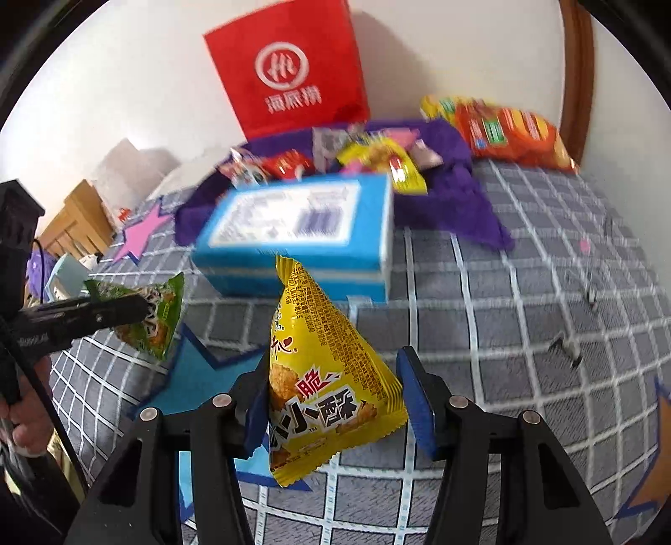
Query: Give the depth of the spot at pixel (320, 352) relative to the camera. Use mm. Number only.
Result: 86
Query: What's the depth to the spot at pixel (317, 249)? Use mm. Number only.
Result: 156
Query: Could you figure out which of the spot at pixel (415, 293) and the spot at pixel (293, 99) is farther away?
Result: spot at pixel (293, 99)
